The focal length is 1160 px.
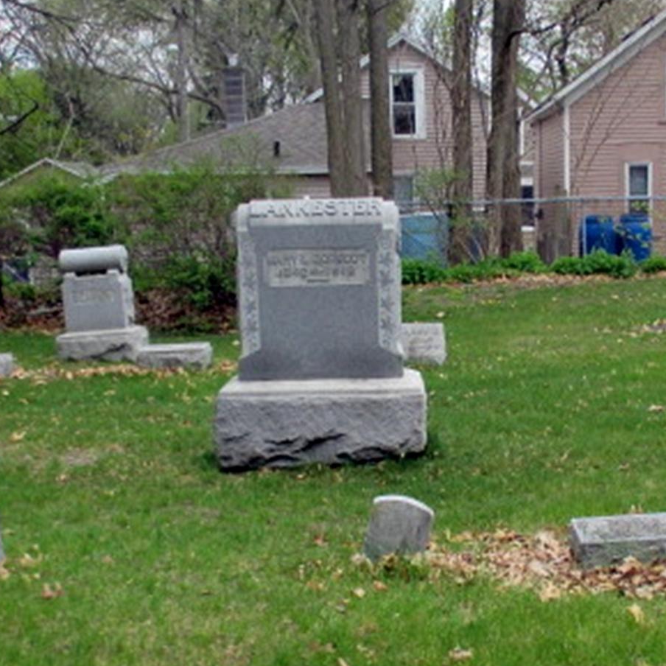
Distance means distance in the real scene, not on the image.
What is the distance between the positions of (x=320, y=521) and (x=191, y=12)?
121 feet

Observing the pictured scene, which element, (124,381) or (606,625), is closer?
(606,625)

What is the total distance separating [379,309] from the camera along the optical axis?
8.08m

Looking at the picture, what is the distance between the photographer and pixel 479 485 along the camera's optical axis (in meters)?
7.26

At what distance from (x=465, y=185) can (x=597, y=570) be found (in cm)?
1804

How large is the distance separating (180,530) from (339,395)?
5.81ft

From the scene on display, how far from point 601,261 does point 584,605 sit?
16235mm

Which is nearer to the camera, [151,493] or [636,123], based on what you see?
[151,493]

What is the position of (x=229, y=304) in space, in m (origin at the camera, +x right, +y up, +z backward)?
(-1.52, 0.41, -17.09)

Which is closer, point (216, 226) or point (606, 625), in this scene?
point (606, 625)

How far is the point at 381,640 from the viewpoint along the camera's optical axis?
4.53m

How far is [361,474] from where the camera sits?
24.9ft

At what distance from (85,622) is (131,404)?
6.10 metres

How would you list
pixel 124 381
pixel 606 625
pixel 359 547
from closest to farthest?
pixel 606 625 < pixel 359 547 < pixel 124 381

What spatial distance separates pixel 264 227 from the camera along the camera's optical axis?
26.5ft

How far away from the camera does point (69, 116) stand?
42933mm

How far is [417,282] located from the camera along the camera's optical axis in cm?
2047

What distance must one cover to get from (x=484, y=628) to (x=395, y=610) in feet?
1.34

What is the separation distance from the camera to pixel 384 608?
15.9 feet

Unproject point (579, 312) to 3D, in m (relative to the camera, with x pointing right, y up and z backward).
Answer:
(3.43, 0.28, -16.28)

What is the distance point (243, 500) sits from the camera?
7074mm

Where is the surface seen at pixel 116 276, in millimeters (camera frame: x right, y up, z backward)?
(-2763, 718, -14847)

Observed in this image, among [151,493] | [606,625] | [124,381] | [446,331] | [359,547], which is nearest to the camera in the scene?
[606,625]
